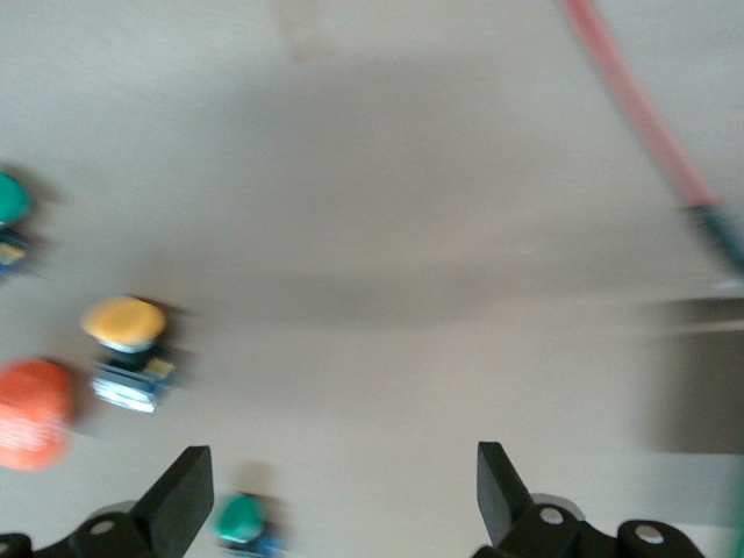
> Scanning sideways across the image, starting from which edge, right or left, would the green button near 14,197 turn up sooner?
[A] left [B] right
[A]
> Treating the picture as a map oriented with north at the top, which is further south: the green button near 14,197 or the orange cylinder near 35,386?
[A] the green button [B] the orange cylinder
[B]
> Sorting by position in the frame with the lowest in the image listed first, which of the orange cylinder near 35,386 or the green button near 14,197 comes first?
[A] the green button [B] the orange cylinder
[B]
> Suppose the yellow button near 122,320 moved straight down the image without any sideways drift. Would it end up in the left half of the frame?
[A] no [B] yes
[B]
